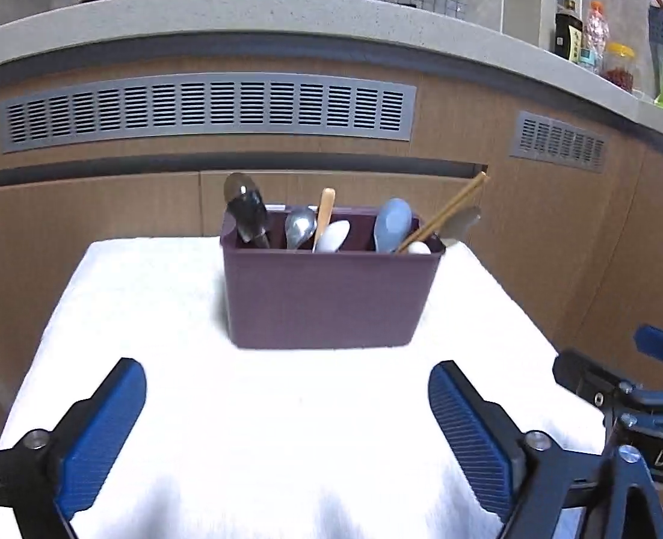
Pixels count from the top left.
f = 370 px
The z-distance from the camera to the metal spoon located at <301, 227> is 32.9 cm.
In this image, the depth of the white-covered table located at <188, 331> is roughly 33.5 cm.
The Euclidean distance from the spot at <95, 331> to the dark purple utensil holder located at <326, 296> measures 23.1 cm.
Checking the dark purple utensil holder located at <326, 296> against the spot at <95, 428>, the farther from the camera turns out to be the dark purple utensil holder located at <326, 296>.
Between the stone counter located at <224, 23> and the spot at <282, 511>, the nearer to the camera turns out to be the spot at <282, 511>.
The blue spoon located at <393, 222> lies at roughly 34.6 cm from the camera.
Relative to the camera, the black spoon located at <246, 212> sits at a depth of 32.3 cm.
